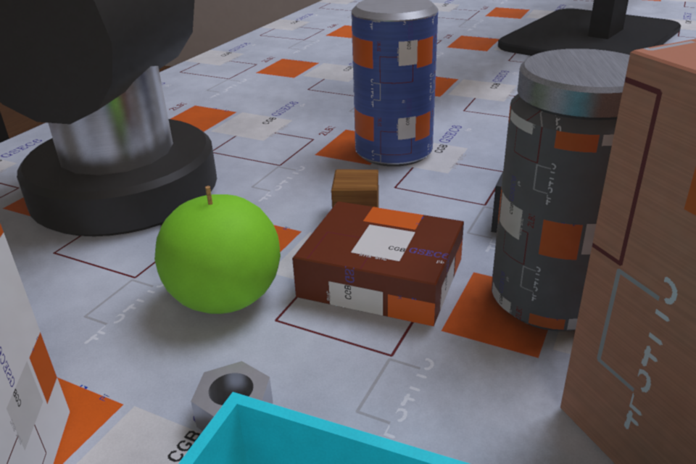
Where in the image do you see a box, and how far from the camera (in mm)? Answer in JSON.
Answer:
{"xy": [380, 262], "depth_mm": 356}

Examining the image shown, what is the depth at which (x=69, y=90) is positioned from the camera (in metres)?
0.398

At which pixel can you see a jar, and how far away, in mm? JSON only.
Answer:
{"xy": [554, 182], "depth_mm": 298}

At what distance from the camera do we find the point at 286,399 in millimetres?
311

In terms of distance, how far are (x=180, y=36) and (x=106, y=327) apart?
0.730ft

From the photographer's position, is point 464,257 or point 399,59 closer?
point 464,257

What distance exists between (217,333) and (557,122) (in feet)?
0.681

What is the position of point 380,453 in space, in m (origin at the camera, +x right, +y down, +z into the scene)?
(0.011, 0.074, 0.216)

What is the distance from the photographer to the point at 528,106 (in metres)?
0.300

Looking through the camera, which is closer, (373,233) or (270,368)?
(270,368)

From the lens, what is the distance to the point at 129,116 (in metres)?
0.439

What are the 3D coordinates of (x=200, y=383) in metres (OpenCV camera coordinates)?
(-0.069, 0.070, 0.298)

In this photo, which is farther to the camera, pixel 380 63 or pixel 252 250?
pixel 380 63

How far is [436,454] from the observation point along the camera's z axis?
211 millimetres

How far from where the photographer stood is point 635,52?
211 millimetres

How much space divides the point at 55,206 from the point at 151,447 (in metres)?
0.215

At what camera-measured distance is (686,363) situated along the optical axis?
22.2cm

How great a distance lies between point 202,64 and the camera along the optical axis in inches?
31.01

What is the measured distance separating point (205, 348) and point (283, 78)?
0.452 metres
